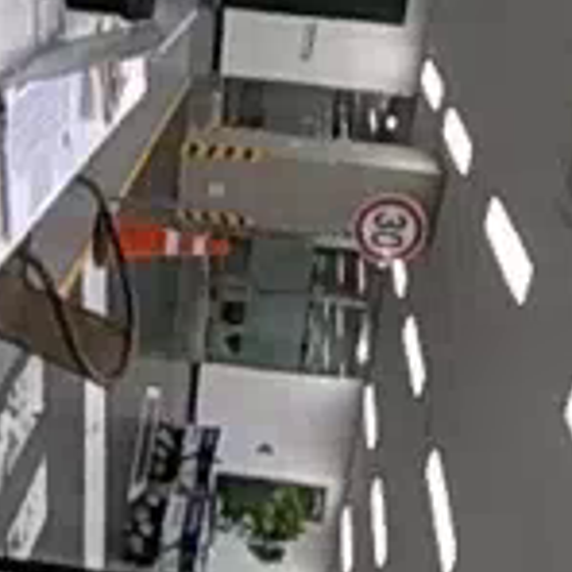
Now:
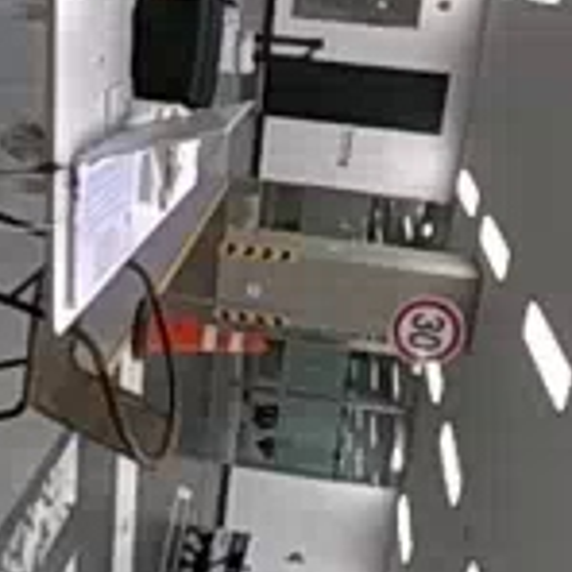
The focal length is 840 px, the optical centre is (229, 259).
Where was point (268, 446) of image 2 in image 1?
[236, 342]
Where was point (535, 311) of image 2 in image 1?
[497, 206]
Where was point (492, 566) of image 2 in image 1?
[453, 452]
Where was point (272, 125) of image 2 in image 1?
[232, 18]
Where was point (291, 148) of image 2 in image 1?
[253, 42]
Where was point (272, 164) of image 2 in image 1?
[233, 59]
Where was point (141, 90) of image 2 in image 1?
[74, 1]
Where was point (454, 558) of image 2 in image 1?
[417, 445]
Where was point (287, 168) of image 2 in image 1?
[249, 62]
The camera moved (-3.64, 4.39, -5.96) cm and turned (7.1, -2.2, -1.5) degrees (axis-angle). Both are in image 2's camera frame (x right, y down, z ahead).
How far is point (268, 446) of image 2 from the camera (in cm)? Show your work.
Same point in image 1: (236, 342)
Lens distortion: small
With the camera's turn undone = (236, 342) rotated by (-7.1, 2.2, 1.5) degrees = (265, 450)
Parallax in y = 450 − 446 = 4 px, too small to triangulate
Depth ≈ 1187.8 cm
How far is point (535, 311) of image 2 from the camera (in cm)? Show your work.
Same point in image 1: (497, 206)
Lens distortion: small
With the camera's turn undone = (497, 206) rotated by (-7.1, 2.2, 1.5) degrees = (533, 318)
Parallax in y = 318 − 311 = 7 px, too small to triangulate
Depth ≈ 612.3 cm
